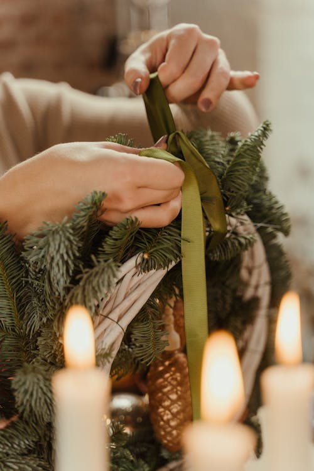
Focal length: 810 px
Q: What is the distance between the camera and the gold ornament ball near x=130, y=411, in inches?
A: 35.2
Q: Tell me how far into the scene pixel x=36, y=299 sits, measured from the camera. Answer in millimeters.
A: 657
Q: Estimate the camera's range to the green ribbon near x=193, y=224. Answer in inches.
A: 27.5
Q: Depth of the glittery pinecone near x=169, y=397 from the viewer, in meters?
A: 0.799
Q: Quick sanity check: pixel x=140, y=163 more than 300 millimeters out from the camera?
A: Yes.
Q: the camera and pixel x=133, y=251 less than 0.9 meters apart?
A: Yes.
